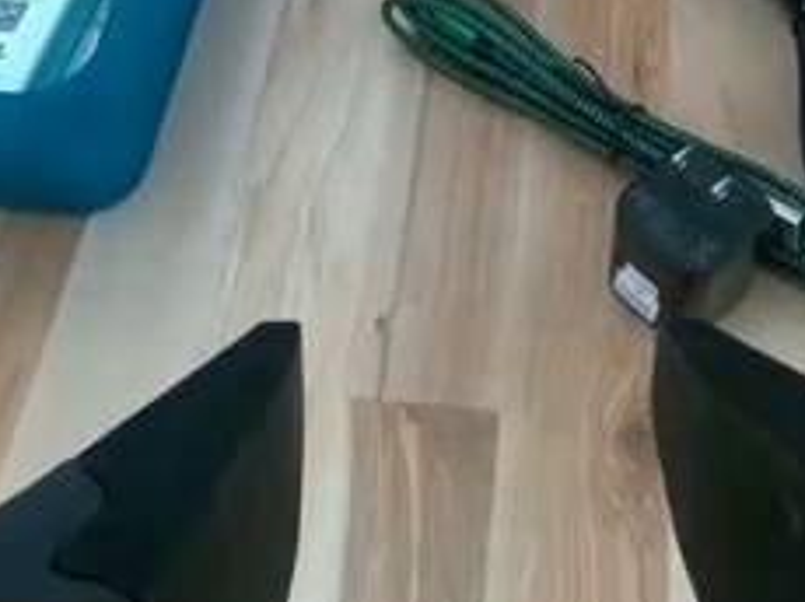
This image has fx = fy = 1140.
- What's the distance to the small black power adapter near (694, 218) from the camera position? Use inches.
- 11.2 in
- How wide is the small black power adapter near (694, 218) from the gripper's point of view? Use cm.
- 3.9 cm
